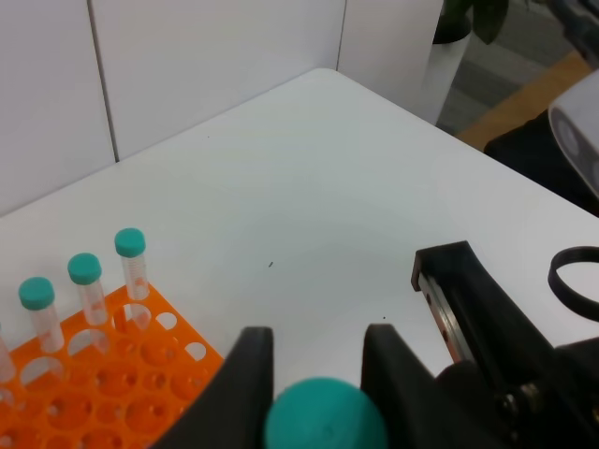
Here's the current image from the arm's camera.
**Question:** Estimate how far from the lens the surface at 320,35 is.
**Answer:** approximately 80.1 cm

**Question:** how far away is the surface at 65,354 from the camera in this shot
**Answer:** approximately 41.6 cm

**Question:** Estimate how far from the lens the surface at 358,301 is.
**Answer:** approximately 53.5 cm

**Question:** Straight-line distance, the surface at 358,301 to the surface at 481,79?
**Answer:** approximately 186.2 cm

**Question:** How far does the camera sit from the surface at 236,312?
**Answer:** approximately 51.3 cm

